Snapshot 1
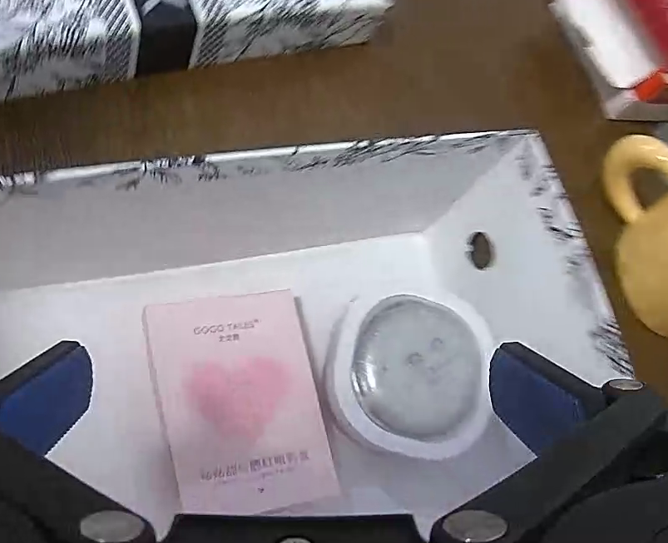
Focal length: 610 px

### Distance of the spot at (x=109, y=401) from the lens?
Roughly 23.6 centimeters

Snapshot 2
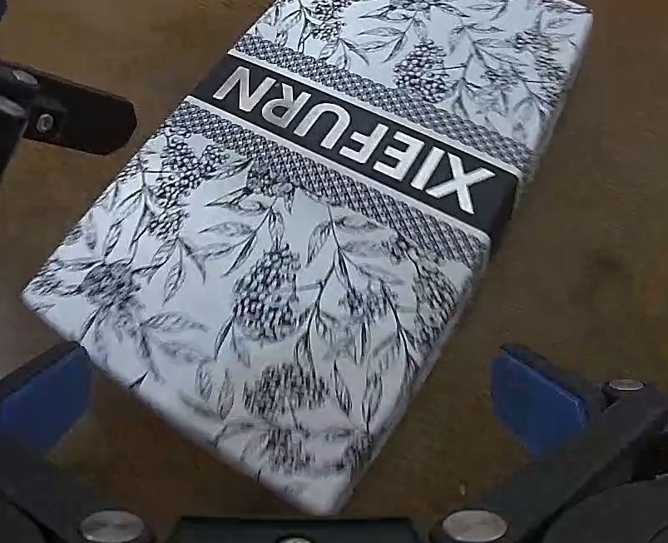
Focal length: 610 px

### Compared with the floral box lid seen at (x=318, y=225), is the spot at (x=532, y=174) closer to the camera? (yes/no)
No

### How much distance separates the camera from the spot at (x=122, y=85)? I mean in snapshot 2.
Roughly 32.0 centimeters

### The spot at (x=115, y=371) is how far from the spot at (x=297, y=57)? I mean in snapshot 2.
Roughly 15.7 centimeters

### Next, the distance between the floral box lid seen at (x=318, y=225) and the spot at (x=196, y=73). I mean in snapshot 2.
Roughly 14.2 centimeters

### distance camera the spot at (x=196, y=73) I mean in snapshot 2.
Roughly 31.7 centimeters

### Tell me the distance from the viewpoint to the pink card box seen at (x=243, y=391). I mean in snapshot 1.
Roughly 25.5 centimeters

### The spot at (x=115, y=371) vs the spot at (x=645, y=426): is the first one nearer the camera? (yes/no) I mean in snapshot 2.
No

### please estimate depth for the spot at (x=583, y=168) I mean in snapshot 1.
Roughly 40.7 centimeters

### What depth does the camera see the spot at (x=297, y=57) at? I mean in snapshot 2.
Roughly 26.5 centimeters

